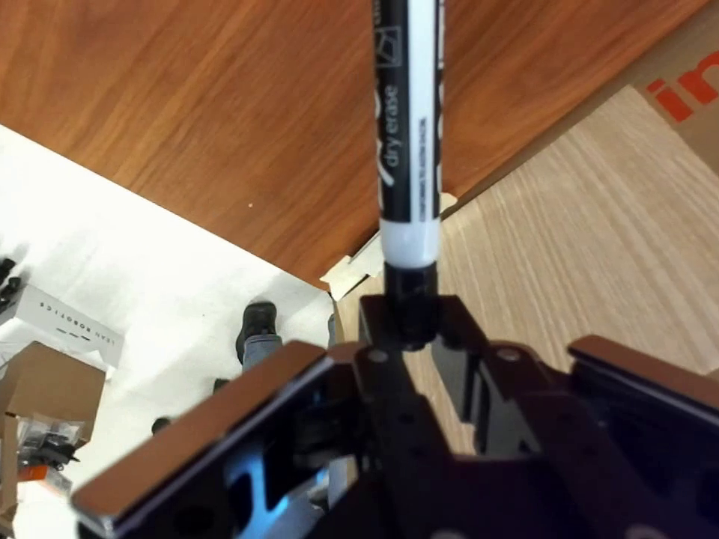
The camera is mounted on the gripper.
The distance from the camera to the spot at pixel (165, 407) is 1.8 m.
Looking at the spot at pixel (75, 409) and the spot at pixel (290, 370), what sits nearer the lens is the spot at pixel (290, 370).
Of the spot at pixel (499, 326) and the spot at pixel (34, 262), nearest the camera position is the spot at pixel (499, 326).
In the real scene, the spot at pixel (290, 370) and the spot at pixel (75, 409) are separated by 1.5 m, point to point.
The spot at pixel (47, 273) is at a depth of 1.3 m.
